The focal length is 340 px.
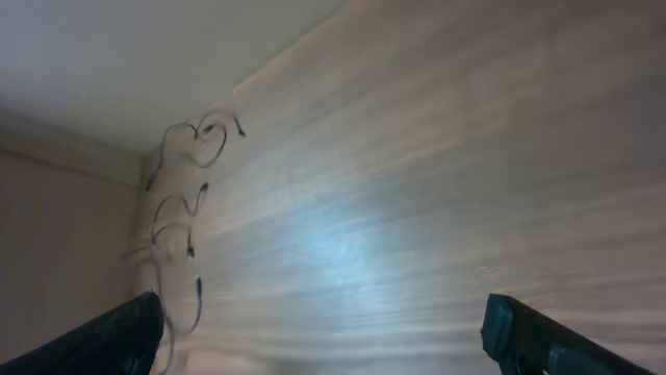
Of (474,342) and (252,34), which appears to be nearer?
(474,342)

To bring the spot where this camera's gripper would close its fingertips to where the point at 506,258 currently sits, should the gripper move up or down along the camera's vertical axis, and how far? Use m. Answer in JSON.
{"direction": "down", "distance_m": 0.049}

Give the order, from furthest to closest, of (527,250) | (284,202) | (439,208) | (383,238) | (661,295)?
(284,202) → (383,238) → (439,208) → (527,250) → (661,295)

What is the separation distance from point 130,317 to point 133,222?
1108mm

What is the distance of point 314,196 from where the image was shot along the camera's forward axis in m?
0.601

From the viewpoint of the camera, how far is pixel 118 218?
100.5 cm

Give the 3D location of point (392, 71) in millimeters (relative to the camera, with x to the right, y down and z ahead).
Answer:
(106, -193, 564)

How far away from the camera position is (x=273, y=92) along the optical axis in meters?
0.756

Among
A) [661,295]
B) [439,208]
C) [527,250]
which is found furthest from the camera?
[439,208]

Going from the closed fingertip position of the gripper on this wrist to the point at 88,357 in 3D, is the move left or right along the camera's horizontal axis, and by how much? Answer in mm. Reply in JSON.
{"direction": "left", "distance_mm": 47}

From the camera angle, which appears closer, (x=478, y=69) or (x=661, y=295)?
(x=661, y=295)

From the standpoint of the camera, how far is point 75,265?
34.87 inches

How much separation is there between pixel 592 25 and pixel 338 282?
0.470 metres

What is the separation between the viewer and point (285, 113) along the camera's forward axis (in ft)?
2.331

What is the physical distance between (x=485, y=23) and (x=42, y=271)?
1.094 m

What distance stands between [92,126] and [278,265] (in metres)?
0.756

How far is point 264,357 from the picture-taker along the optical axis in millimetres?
575

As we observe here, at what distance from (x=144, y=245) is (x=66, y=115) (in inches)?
16.15

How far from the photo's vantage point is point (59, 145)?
94.2cm

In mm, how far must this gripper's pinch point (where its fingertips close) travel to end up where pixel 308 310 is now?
481

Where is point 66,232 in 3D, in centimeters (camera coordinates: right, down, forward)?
(-70.3, 12.3, 89.1)

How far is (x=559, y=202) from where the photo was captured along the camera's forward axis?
1.224 feet

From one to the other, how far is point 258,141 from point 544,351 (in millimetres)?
713

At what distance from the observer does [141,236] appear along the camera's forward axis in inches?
38.53

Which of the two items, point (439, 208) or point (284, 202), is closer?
point (439, 208)

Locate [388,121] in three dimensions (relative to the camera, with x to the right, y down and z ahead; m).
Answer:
(0.095, -0.105, 0.544)

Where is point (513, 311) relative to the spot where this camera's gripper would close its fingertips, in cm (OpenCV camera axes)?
(4.6, -0.3, -1.1)
